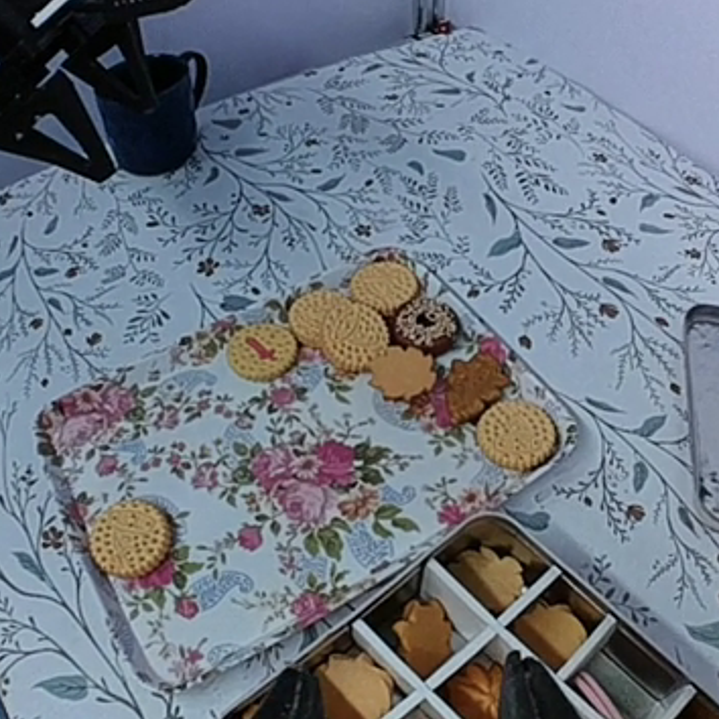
Turn this picture through a full turn: is the round golden cookie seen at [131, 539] then on the right or left of it? Answer: left
Which of the image's two halves, left or right, should you print if you want the round golden cookie out of the print? Answer: right
